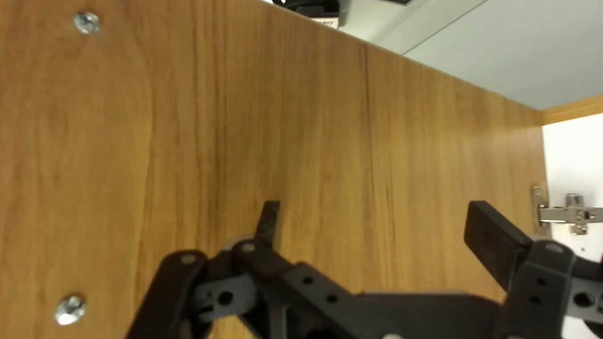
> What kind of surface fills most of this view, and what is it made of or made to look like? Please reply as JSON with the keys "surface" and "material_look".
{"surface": "cabinet door", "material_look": "brown wood grain"}
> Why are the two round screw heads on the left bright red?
They aren't red; they're shiny silver.
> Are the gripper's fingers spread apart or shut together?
The gripper is open, with its two fingers spread well apart.
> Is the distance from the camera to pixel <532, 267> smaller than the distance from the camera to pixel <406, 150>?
yep
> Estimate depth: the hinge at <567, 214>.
39.0 cm
